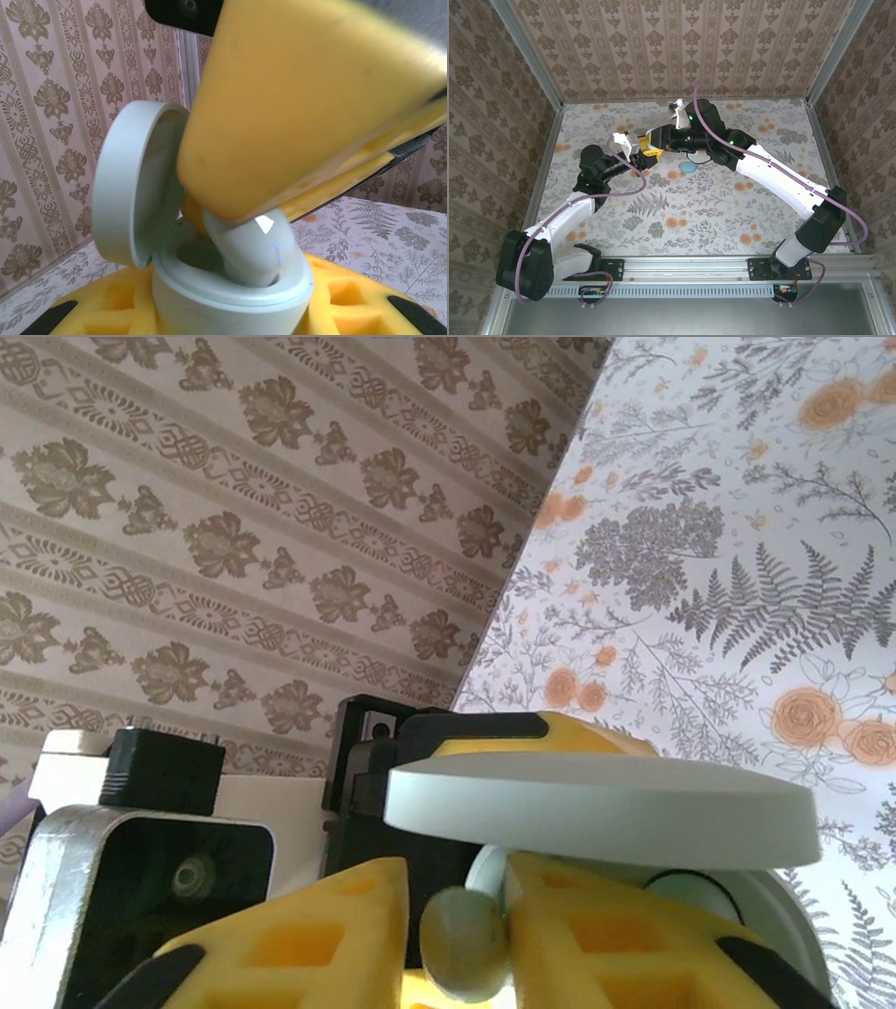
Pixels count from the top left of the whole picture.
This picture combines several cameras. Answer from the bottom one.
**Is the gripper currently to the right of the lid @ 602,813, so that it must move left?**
no

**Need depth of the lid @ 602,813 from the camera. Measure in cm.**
about 5.8 centimetres

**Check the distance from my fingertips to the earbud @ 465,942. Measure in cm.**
about 1.1 centimetres

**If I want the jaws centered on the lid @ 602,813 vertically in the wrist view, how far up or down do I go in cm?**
up by 3.4 centimetres

